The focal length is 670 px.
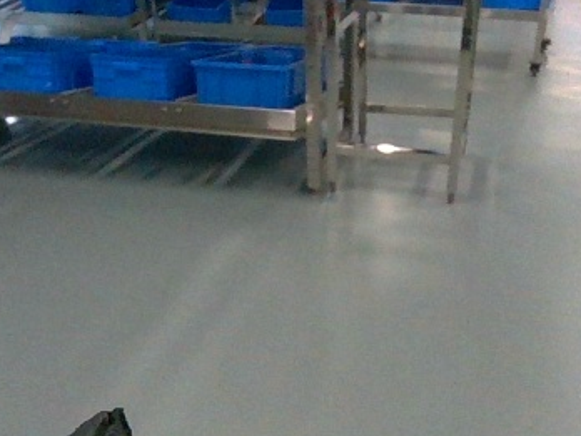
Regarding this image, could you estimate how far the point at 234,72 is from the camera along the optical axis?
2.406m

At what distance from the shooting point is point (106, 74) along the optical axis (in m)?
2.560

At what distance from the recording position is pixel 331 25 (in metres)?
2.406

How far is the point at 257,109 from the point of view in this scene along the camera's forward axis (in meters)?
2.411
